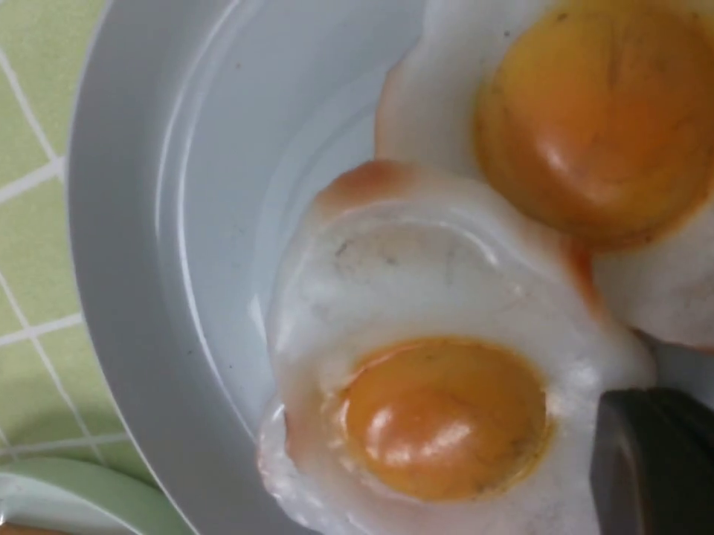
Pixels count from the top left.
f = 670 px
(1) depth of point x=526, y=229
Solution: 0.103 m.
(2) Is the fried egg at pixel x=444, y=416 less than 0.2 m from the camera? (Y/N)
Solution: Y.
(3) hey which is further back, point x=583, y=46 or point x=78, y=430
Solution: Point x=78, y=430.
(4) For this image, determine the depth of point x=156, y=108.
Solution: 0.144 m.
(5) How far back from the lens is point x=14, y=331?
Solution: 0.219 m.
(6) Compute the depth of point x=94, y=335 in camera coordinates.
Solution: 0.163 m.
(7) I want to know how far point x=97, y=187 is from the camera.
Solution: 0.150 m.
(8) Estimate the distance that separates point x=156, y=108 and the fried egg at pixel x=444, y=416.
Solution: 0.088 m.
